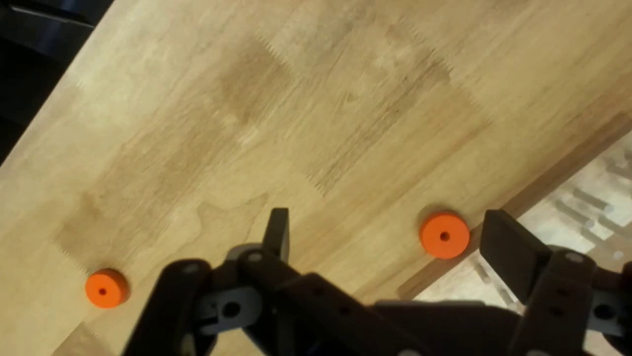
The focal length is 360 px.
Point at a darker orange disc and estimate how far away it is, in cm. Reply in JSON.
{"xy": [444, 231], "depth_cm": 28.2}
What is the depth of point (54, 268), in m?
0.35
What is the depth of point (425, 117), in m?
0.27
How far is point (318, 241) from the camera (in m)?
0.30
